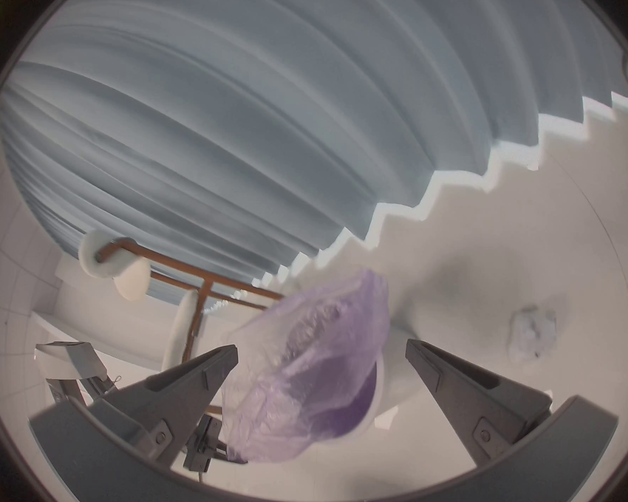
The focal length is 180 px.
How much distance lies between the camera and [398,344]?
378 mm

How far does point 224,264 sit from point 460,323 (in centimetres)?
102.6

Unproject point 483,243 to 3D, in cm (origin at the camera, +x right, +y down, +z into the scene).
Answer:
(36.6, -2.0, 30.3)

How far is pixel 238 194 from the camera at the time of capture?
1.728 feet

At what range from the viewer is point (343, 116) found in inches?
12.00

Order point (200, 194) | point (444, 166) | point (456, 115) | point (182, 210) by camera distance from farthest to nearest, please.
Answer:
point (182, 210) → point (200, 194) → point (444, 166) → point (456, 115)

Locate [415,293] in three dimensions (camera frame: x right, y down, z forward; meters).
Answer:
(0.245, 0.103, 0.397)

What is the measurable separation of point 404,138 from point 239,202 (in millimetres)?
494

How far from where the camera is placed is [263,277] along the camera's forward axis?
1.082 m

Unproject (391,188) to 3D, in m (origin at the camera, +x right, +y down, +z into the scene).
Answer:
(0.225, -0.183, 0.496)

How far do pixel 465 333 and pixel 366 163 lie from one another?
1.500 ft

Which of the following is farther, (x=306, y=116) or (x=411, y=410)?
(x=306, y=116)

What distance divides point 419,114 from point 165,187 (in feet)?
2.550

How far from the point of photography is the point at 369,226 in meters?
0.574

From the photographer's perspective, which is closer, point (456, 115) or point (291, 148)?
point (456, 115)

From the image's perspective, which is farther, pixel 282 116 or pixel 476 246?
pixel 282 116

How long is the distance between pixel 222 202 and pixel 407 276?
0.584 metres

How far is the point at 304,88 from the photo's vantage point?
268mm

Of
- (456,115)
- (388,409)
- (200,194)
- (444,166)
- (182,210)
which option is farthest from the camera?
(182,210)

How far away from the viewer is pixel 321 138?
1.413 feet

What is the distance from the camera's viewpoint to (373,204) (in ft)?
1.846

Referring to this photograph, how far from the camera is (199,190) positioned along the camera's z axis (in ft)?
1.627

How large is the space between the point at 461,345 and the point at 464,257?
0.187m
